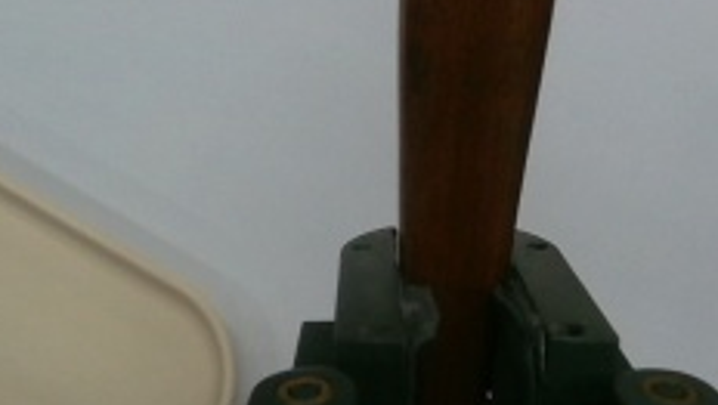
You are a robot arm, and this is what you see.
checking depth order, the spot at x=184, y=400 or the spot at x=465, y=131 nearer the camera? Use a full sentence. Of the spot at x=184, y=400 and the spot at x=465, y=131, the shallower in depth is the spot at x=465, y=131.
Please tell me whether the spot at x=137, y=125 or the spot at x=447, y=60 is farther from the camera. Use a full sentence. Seen from the camera, of the spot at x=137, y=125 and the spot at x=447, y=60 the further one is the spot at x=137, y=125.
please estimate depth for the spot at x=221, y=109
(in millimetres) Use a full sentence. Along the camera's viewing axis, the spot at x=221, y=109 is 246 millimeters out.
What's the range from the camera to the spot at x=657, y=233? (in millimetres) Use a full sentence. The spot at x=657, y=233 appears at a camera distance of 224 millimeters.
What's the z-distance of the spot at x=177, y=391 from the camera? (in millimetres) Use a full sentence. The spot at x=177, y=391 has a depth from the camera of 210 millimeters.
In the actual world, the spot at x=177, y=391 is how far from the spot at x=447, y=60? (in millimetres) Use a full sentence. As the crow flies, the spot at x=177, y=391 to the spot at x=447, y=60 is 166 millimeters.
